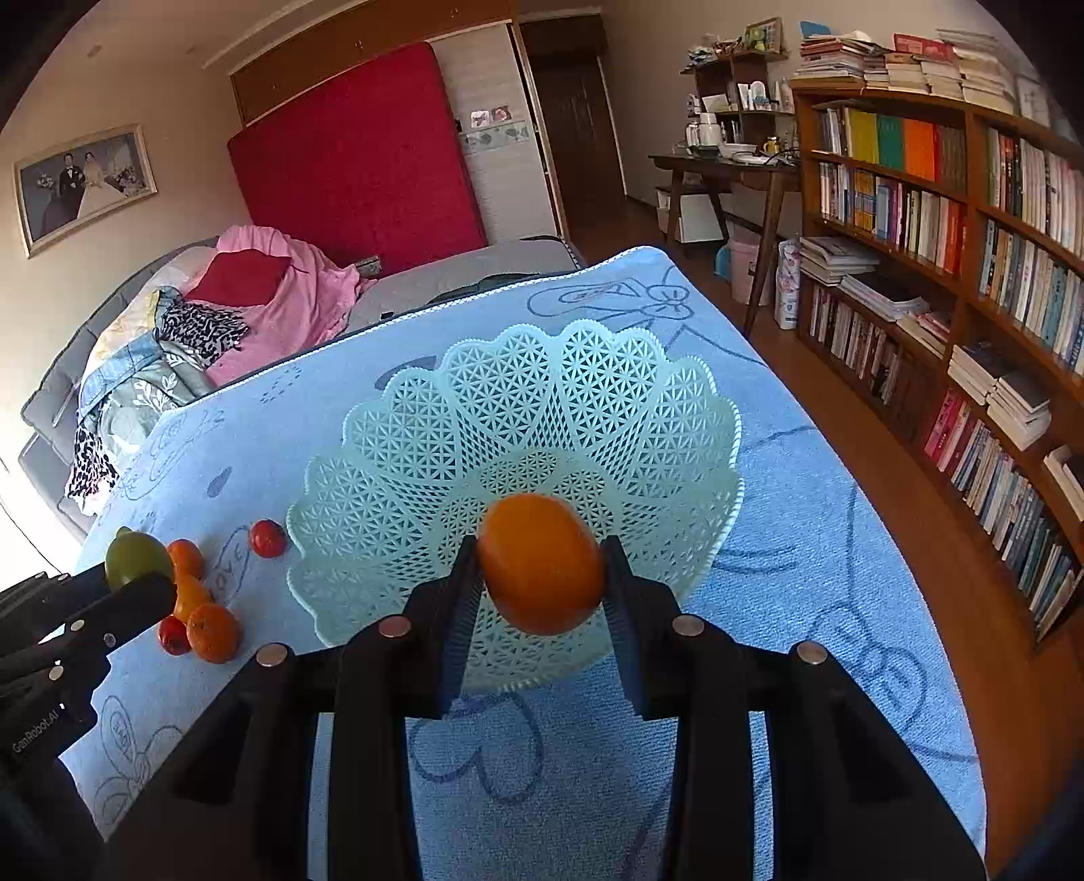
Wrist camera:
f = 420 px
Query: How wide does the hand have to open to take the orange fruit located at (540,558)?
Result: 1.2 inches
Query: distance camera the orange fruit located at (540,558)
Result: 4.0 inches
